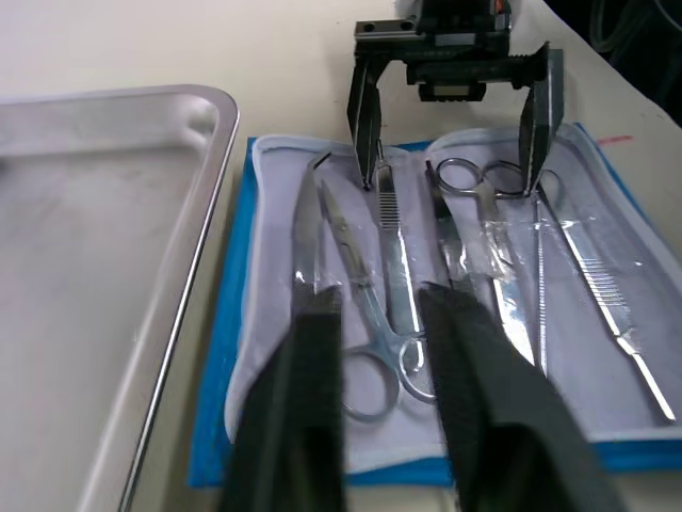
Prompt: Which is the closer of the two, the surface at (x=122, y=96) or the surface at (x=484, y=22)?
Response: surface at (x=484, y=22)

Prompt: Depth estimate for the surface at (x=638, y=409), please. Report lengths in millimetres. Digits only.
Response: 137

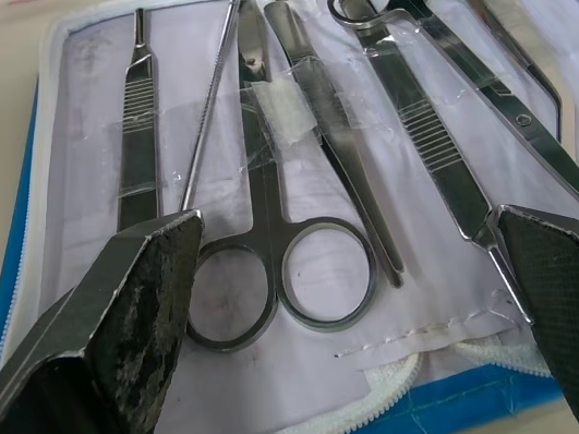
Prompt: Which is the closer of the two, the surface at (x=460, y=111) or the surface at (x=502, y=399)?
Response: surface at (x=502, y=399)

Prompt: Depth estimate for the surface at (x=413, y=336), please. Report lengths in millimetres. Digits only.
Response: 89

